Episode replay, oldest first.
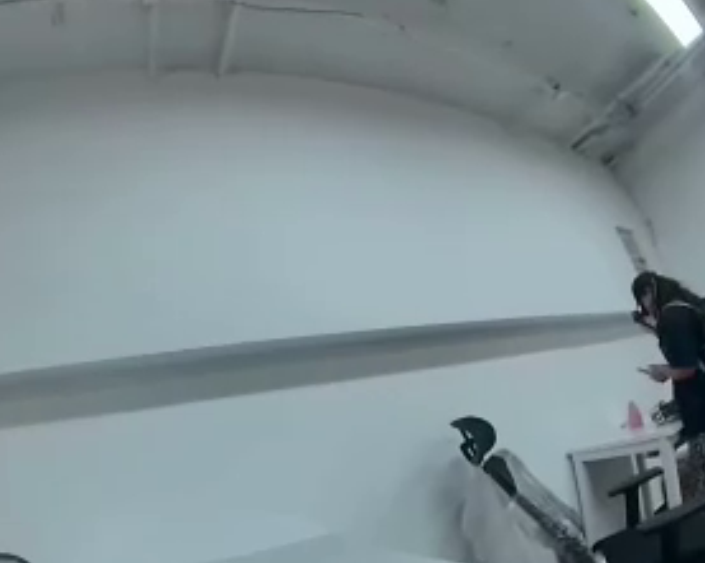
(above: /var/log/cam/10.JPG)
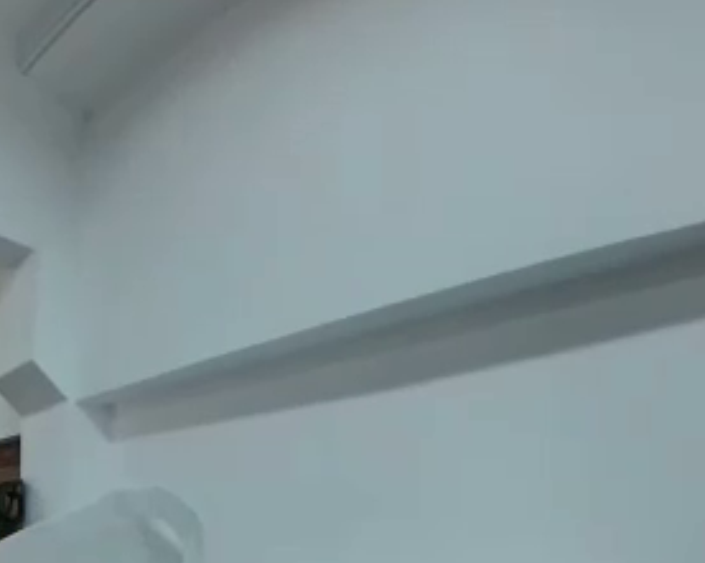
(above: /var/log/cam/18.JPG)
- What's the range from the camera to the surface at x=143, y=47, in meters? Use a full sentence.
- In camera coordinates, the surface at x=143, y=47 has a depth of 1.63 meters.
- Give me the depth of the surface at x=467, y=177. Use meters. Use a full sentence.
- Along the camera's viewing axis, the surface at x=467, y=177 is 0.94 meters out.
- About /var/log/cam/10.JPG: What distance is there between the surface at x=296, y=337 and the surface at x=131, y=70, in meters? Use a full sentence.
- Between the surface at x=296, y=337 and the surface at x=131, y=70, the distance is 1.65 meters.
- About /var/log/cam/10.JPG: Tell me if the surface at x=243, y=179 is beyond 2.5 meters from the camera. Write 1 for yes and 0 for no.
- 0
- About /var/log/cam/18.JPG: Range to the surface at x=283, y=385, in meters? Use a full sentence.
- The surface at x=283, y=385 is at a depth of 1.04 meters.
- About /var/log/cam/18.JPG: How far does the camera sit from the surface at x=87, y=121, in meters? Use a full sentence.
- The surface at x=87, y=121 is at a depth of 1.78 meters.
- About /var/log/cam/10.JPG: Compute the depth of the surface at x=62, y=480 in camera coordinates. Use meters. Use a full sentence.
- The distance from the camera to the surface at x=62, y=480 comes out to 0.87 meters.
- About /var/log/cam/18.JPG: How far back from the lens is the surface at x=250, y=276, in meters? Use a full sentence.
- The surface at x=250, y=276 has a depth from the camera of 1.03 meters.
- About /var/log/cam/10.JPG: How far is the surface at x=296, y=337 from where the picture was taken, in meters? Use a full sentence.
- From where the picture was taken, the surface at x=296, y=337 is about 1.38 meters away.
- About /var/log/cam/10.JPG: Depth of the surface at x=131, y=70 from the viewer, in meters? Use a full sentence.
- The surface at x=131, y=70 appears at a camera distance of 1.76 meters.
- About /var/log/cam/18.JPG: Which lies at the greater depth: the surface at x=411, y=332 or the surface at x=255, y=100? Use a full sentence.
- Out of the surface at x=411, y=332 and the surface at x=255, y=100, the one further from the camera is the surface at x=255, y=100.
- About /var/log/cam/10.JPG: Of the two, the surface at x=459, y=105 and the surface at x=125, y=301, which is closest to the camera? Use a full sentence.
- Comparing how far the surface at x=459, y=105 and the surface at x=125, y=301 are from the camera, the nearer is the surface at x=125, y=301.
